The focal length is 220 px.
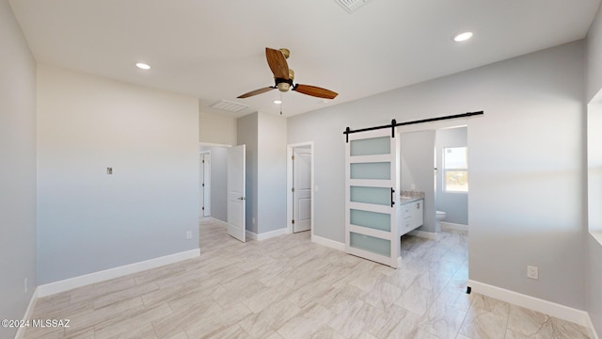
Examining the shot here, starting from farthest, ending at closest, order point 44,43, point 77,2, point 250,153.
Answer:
point 250,153
point 44,43
point 77,2

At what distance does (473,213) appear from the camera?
2805 millimetres

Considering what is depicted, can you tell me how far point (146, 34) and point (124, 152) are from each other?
1876 mm

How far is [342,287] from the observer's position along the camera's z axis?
291 centimetres

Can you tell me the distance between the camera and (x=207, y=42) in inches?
90.4

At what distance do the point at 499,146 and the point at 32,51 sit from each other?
5342 millimetres

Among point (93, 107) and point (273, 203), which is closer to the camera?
point (93, 107)

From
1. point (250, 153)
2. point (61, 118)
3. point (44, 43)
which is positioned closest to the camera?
point (44, 43)

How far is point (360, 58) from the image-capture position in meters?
2.62

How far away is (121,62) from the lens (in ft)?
8.82

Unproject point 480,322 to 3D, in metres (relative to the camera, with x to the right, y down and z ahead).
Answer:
(1.77, 1.51, 2.22)

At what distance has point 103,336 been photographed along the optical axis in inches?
81.0

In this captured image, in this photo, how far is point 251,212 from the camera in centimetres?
509

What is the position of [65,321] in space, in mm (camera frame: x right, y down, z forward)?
(-2365, 1525, 2258)

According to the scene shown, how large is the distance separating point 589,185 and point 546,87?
1051mm

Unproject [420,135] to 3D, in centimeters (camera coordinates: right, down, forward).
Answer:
(269, -77, 505)

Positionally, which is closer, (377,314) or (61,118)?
(377,314)

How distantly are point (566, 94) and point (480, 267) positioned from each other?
81.8 inches

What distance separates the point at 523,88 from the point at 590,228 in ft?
4.96

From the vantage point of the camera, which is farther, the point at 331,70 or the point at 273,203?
the point at 273,203

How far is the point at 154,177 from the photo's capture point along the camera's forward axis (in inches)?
139

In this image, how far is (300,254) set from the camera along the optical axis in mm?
4039

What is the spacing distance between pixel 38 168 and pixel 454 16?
15.4ft
